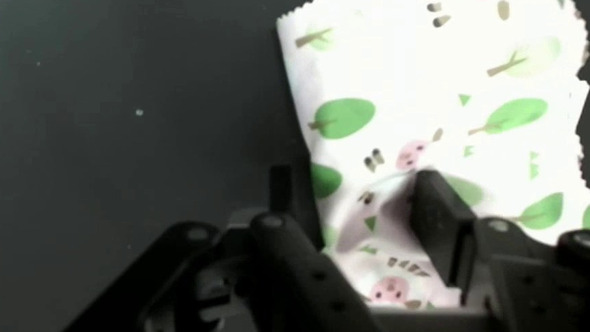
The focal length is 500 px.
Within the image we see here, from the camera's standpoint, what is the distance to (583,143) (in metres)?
0.20

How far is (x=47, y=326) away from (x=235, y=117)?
0.371 ft

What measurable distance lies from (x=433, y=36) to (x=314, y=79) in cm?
4.0

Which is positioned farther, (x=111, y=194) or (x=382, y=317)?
(x=111, y=194)

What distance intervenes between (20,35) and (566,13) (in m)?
0.18

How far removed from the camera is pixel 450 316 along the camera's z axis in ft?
0.33

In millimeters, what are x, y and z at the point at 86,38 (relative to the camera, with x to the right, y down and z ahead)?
(-69, -43, 161)

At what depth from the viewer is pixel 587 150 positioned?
0.20 m

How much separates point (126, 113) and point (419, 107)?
0.10 meters

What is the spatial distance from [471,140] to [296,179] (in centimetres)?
6.2

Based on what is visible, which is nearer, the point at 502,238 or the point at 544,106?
the point at 502,238

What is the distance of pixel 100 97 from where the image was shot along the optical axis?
0.551 ft

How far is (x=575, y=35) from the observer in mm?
167

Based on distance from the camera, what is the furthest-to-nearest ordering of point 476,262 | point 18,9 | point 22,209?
point 22,209 > point 18,9 > point 476,262

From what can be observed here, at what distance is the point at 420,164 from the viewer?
0.17m

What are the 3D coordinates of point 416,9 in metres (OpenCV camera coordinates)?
(0.038, -0.050, 0.159)

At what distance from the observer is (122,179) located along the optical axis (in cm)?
17.8

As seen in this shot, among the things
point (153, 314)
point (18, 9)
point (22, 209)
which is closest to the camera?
point (153, 314)

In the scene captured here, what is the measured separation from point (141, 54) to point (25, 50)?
0.04m

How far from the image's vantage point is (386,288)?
0.18 m

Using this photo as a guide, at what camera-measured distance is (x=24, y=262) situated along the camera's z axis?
18.5cm

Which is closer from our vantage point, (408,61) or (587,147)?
(408,61)

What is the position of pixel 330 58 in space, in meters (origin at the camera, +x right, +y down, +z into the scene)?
(0.011, -0.035, 0.159)
